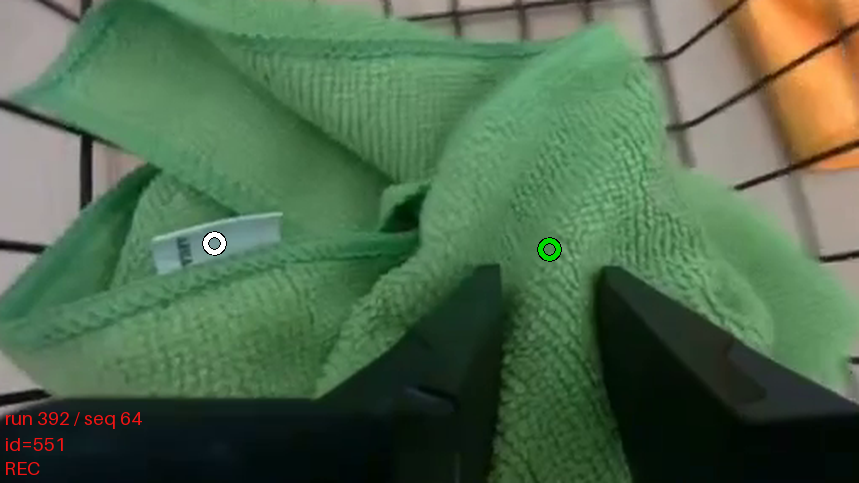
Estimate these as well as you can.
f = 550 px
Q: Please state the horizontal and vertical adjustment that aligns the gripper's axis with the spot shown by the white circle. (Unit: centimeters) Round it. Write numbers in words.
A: left seven centimetres, then up one centimetre
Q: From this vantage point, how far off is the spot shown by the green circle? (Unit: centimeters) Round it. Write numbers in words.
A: nine centimetres
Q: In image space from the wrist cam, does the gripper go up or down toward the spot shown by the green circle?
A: up
